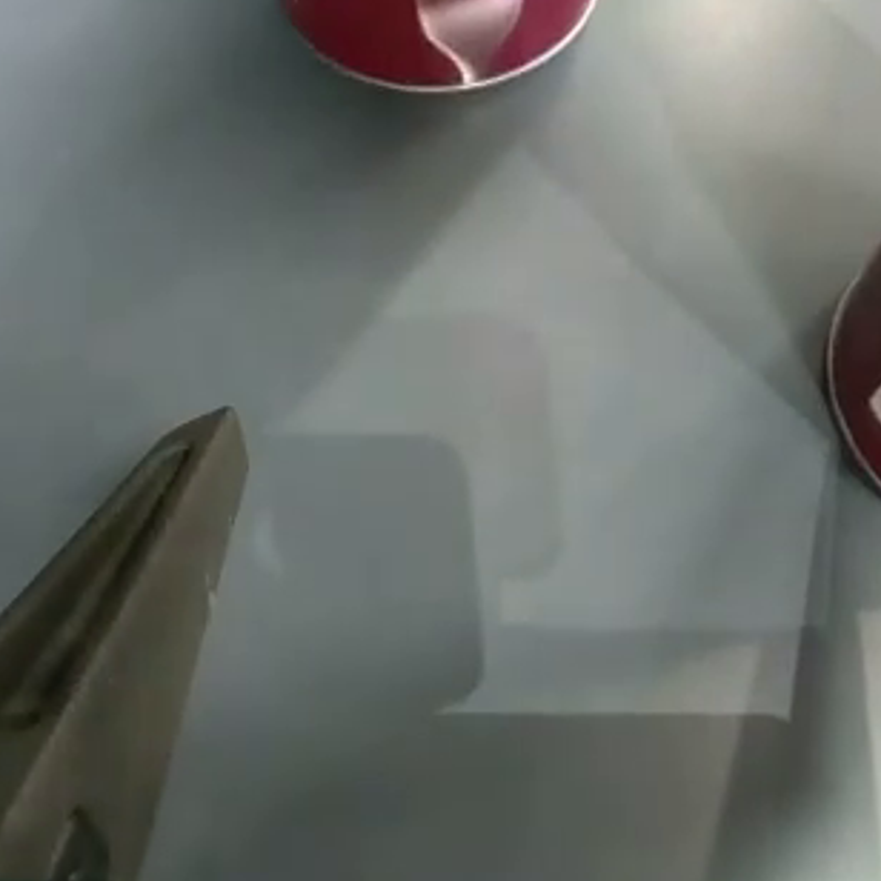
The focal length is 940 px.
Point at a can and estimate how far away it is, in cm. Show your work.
Position in the image: (424, 24)
Edges: (296, 24), (584, 24)
Span in pixels = 584 - 296 = 288 px
Real span: about 5.4 cm
Depth = focal length * real span / span in pixels = 940 * 5.4 / 288 = 17.6 cm
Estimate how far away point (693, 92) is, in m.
0.179
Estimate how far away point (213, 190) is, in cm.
17.1
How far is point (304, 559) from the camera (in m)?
0.146
